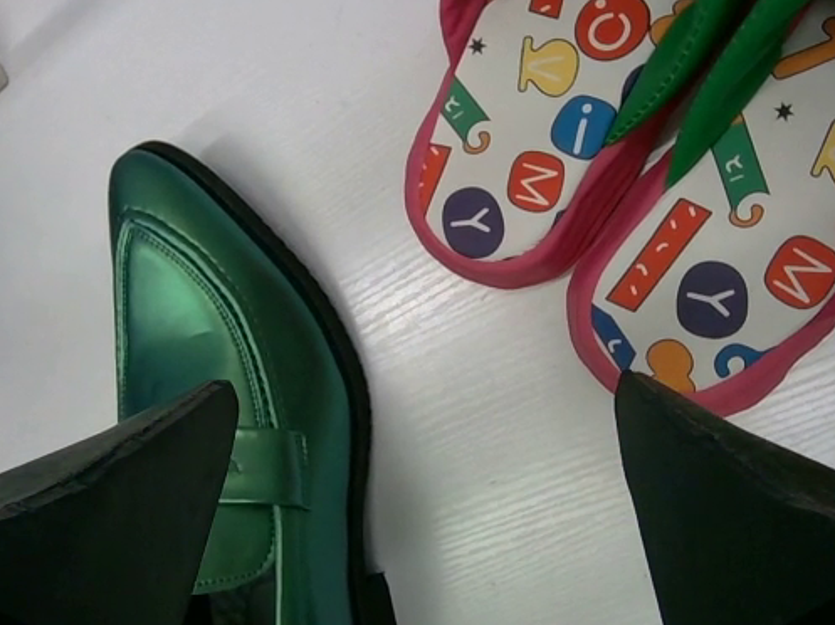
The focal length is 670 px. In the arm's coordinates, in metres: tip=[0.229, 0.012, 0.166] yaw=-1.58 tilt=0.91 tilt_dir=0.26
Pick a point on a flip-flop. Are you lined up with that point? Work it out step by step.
Flip-flop: pixel (807, 185)
Going straight down, the gripper lands at: (547, 344)
Offset right in the image ≈ 0.095 m
Offset up in the image ≈ 0.056 m
Image right, in the arm's axes = (cos(yaw), sin(yaw)) = (cos(-1.58), sin(-1.58)) = (-0.009, -1.000)
Image up, in the arm's axes = (-sin(yaw), cos(yaw)) = (1.000, -0.009)
Move = offset right × image right + offset up × image up = 0.095 × (-0.009, -1.000) + 0.056 × (1.000, -0.009) = (0.055, -0.096) m
Goal = tip + move = (0.229, 0.012) + (0.055, -0.096) = (0.284, -0.084) m
Distance to move = √(0.055² + (-0.096)²) = 0.111 m
Lined up (within 0.02 m)? 0.111 ≥ 0.02, so no
